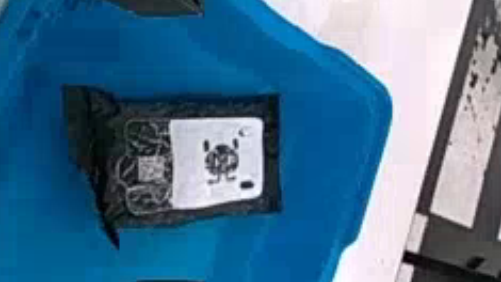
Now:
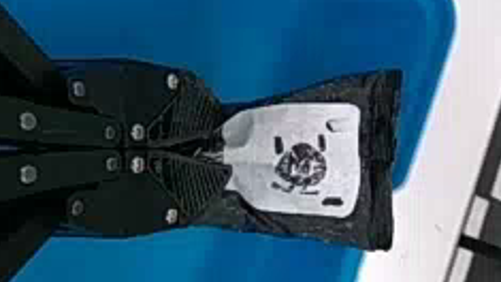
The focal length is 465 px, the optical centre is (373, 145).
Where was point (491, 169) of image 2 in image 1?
[429, 187]
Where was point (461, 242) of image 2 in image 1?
[404, 259]
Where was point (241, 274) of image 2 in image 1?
out of view
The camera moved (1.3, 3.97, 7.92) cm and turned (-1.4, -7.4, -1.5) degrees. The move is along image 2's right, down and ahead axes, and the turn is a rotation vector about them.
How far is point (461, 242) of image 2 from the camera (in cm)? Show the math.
Same point in image 1: (404, 259)
Lens distortion: small
Without the rotation = (404, 259) rotated by (1.4, 7.4, 1.5) degrees = (462, 250)
Shift in y = 250 - 242 = 8 px, too small to triangulate
Depth by eye: about 162.6 cm
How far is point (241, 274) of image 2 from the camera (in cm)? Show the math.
Same point in image 1: out of view, so can't triangulate
Depth by eye: about 28.8 cm
